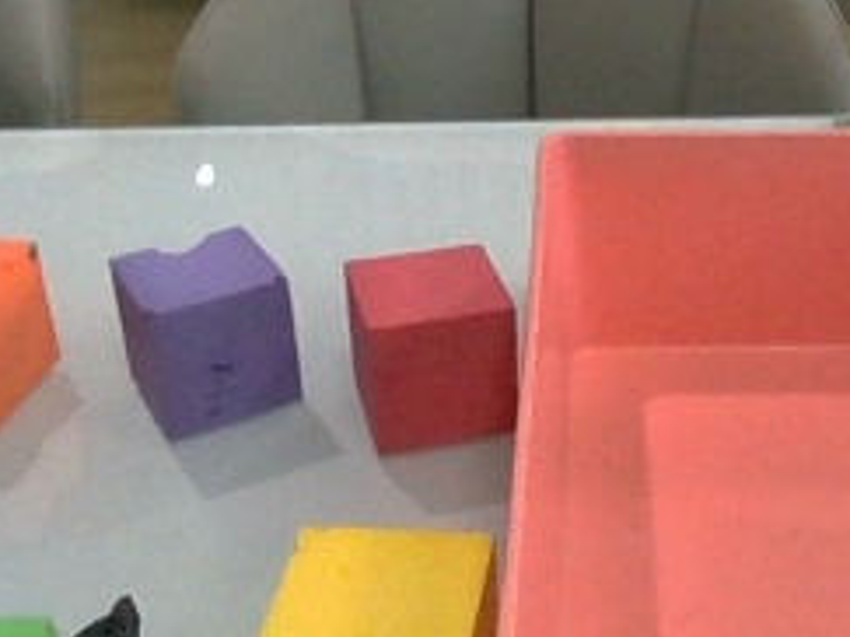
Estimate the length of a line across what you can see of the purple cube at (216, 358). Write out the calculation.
Actual size ≈ 7.5 cm
Edges: (189, 249), (233, 422)
Apparent size = √((233 − 189)² + (422 − 249)²) = 179 px
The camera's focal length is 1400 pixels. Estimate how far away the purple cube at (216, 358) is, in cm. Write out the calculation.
Depth = focal length × actual size ÷ apparent size = 1400 × 7.5 ÷ 179 = 58.7 cm
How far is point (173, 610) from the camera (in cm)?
49.4
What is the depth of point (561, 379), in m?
0.569
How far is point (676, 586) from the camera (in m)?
0.497
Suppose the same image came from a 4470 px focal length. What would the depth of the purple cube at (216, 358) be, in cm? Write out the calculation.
Depth = focal length × actual size ÷ apparent size = 4470 × 7.5 ÷ 179 = 187.3 cm
